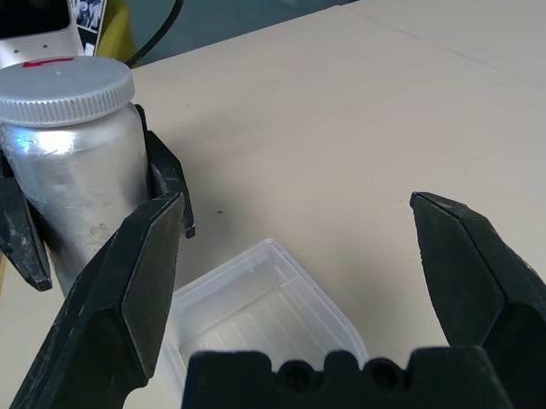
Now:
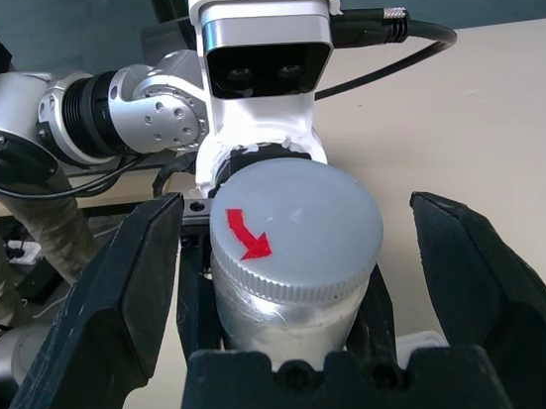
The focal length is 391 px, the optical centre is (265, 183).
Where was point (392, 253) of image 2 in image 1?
[235, 204]
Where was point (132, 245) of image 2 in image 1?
on the gripper
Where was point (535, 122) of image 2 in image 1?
[327, 79]
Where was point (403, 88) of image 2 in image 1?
[222, 81]
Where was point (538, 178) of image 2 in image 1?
[335, 116]
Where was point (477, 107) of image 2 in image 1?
[282, 80]
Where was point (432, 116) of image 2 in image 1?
[249, 95]
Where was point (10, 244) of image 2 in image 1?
out of view
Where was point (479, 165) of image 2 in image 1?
[291, 120]
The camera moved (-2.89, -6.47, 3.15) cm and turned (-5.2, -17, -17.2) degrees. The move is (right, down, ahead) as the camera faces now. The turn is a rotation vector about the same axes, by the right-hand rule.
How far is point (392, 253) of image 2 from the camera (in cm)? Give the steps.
In image 1: (235, 204)
Lens distortion: small
Corrected for the turn = (235, 204) rotated by (5.2, 17, 17.2) degrees = (351, 176)
Shift in y = 176 − 253 = -77 px
Pixels from centre = 176 − 183 = -7 px
Depth = (focal length × move down − pixels from centre × move ahead) / shift = (391 × (-6.47) − (-7) × 3.15) / (-77) = (-2529.77 − (-22.05)) / (-77) = -2507.72 / (-77) = 32.6 cm
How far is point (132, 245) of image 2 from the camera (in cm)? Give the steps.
In image 1: it moves with the camera, so can't triangulate
Estimated depth ≈ 9.1 cm
